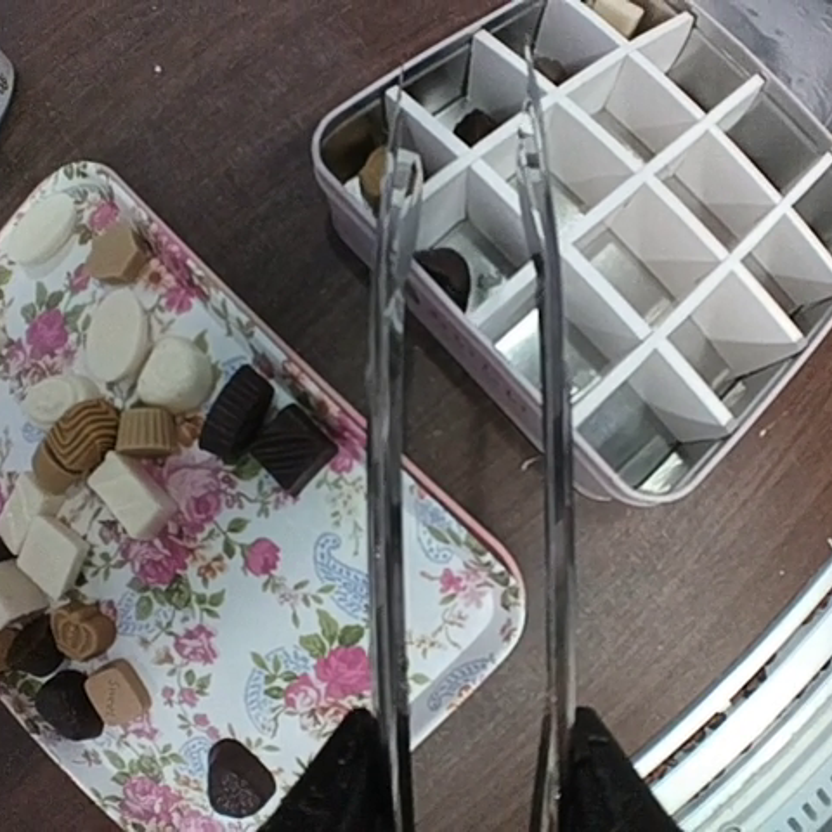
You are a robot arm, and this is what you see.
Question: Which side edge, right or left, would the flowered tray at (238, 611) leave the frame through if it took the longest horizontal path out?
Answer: right

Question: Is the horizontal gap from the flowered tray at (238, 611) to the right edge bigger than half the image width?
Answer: yes

